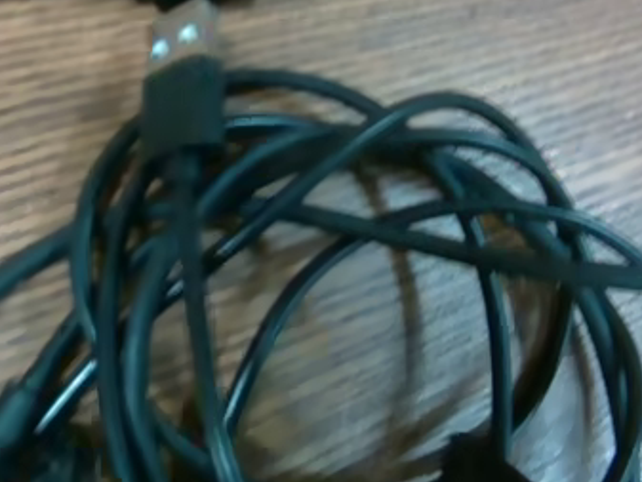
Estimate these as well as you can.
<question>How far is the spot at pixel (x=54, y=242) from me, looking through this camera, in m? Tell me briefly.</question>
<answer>It's roughly 0.099 m from the lens.</answer>
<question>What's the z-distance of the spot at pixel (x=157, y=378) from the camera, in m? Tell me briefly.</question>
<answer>The spot at pixel (x=157, y=378) sits about 0.103 m away.</answer>
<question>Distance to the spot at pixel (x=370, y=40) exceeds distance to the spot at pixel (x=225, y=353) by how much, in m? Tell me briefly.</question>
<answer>By about 0.023 m.</answer>
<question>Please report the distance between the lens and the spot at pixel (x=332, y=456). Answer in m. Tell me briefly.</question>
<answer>Somewhere near 0.115 m.</answer>
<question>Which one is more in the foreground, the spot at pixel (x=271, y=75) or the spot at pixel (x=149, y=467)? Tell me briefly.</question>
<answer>the spot at pixel (x=149, y=467)</answer>
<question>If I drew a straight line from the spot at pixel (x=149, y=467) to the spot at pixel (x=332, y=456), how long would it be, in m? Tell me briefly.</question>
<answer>About 0.039 m apart.</answer>
